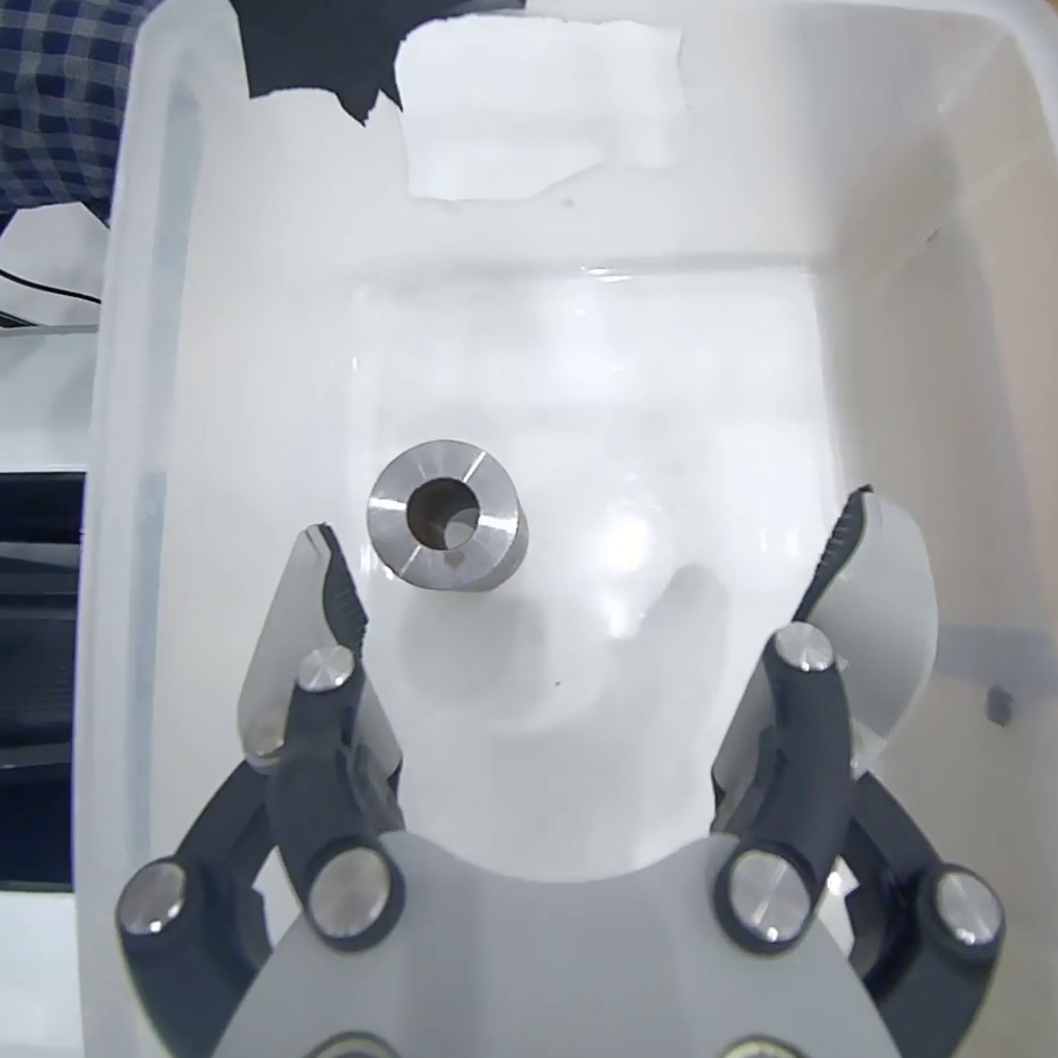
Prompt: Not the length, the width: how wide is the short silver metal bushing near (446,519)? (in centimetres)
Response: Roughly 3.9 centimetres.

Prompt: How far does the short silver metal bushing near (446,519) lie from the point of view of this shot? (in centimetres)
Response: Roughly 14.6 centimetres.

